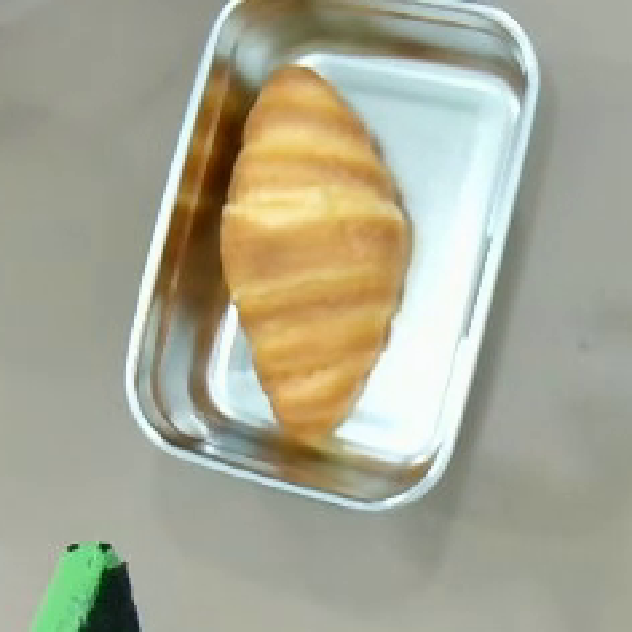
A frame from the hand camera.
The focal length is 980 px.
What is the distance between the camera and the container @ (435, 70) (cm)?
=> 38.9
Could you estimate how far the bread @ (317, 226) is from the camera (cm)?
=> 35.0
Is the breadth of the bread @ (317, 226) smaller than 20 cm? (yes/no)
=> Yes.
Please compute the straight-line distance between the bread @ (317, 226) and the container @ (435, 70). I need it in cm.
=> 9.0
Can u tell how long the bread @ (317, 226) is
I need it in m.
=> 0.125
